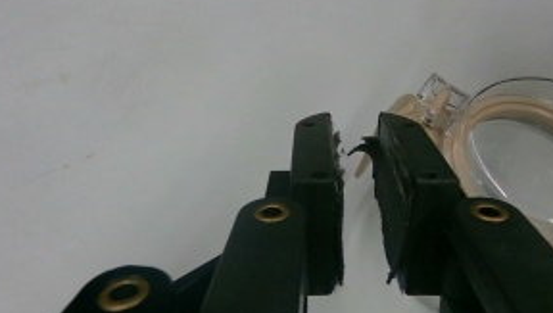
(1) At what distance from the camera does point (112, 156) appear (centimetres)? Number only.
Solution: 27.1
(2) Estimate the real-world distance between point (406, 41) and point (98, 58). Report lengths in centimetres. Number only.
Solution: 23.9
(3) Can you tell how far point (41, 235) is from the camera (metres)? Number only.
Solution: 0.242
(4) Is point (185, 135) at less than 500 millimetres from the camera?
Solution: Yes.
